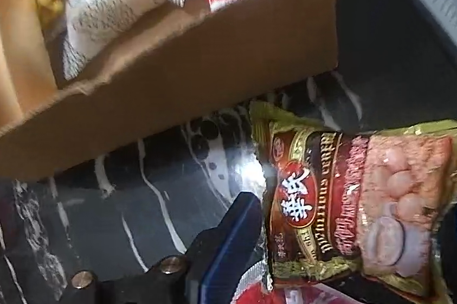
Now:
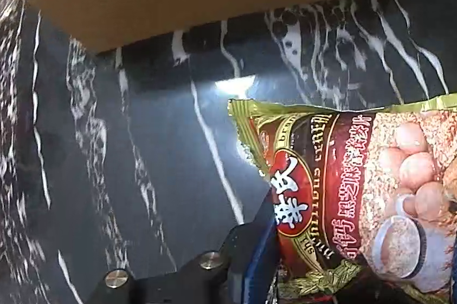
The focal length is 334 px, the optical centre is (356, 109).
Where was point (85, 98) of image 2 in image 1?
[36, 230]
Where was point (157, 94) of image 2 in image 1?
[94, 229]
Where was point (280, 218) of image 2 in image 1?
on the gripper
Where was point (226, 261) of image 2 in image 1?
on the gripper
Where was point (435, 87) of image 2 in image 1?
hidden
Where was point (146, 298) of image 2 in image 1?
on the gripper
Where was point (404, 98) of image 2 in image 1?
hidden
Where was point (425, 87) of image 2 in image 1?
hidden
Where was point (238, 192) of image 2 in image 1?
out of view
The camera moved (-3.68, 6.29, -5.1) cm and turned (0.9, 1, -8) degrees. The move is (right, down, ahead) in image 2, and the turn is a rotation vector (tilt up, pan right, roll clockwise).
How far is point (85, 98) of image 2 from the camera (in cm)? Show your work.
In image 1: (36, 230)
Lens distortion: too large to triangulate
Depth ≈ 18.3 cm
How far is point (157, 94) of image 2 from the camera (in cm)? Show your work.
In image 1: (94, 229)
Lens distortion: too large to triangulate
Depth ≈ 19.0 cm
